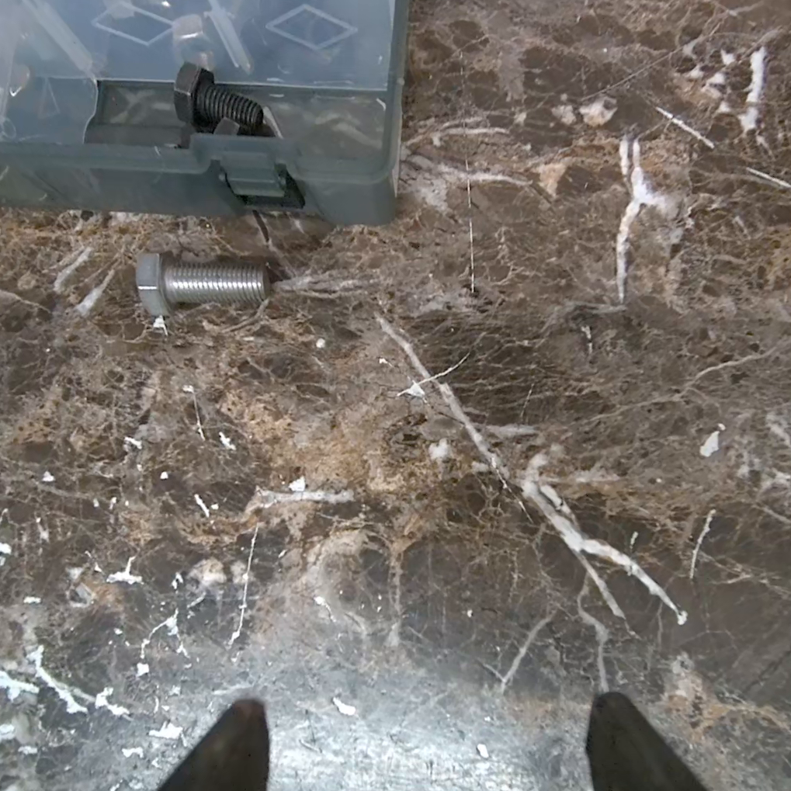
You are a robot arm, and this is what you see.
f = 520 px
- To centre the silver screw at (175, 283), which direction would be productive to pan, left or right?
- left
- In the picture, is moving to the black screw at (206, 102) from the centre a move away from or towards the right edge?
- away from
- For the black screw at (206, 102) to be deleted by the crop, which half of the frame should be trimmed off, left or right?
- left
